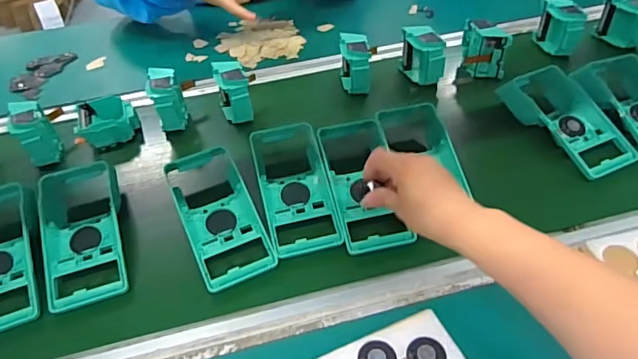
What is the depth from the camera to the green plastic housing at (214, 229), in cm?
55.6
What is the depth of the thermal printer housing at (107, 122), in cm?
70.6
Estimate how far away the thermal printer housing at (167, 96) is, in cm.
69.7
